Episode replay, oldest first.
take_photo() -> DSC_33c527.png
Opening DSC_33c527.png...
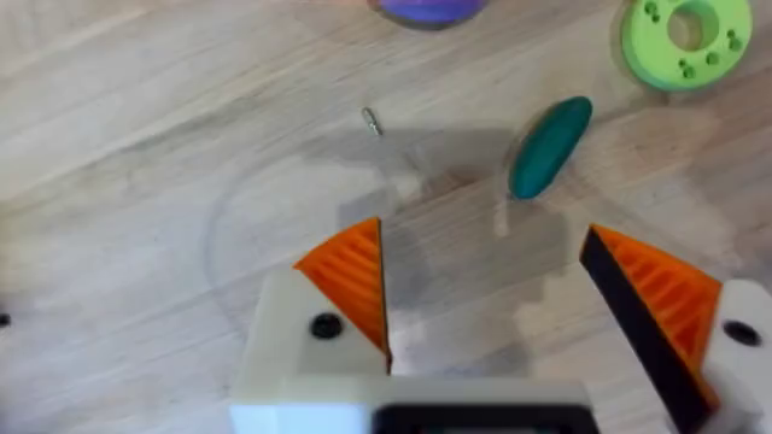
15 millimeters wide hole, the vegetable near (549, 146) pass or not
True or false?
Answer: false
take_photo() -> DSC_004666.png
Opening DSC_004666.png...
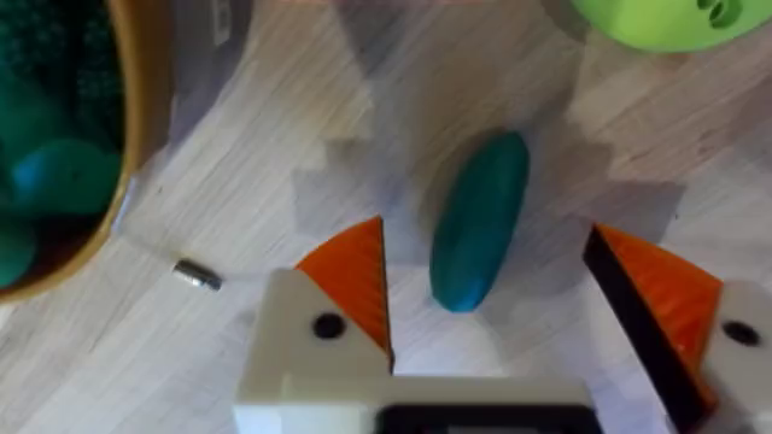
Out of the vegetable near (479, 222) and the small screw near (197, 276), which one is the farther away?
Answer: the small screw
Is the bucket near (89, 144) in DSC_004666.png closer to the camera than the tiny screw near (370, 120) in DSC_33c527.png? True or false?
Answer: true
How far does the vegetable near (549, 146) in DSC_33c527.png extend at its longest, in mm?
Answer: approx. 90 millimeters
